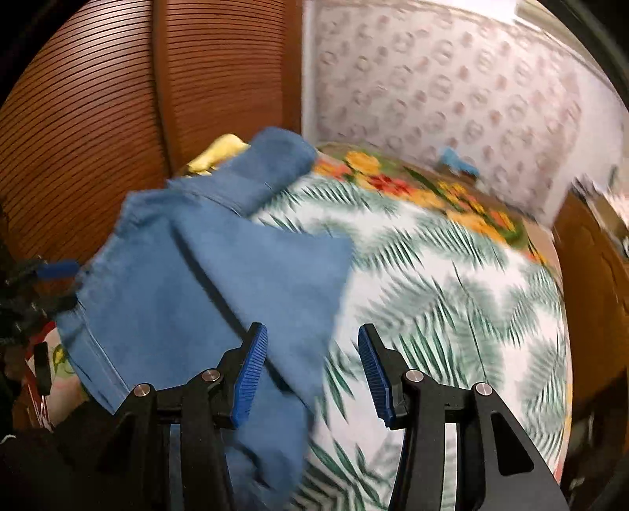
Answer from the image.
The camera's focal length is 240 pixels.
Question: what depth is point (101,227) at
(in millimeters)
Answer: 615 millimeters from the camera.

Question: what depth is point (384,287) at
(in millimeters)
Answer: 390 millimeters from the camera.

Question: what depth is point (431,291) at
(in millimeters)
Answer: 388 millimeters from the camera.

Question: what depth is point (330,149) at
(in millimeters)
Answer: 2273 millimeters from the camera.

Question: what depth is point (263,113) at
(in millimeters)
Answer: 1068 millimeters from the camera.

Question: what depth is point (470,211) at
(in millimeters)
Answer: 1241 millimeters from the camera.

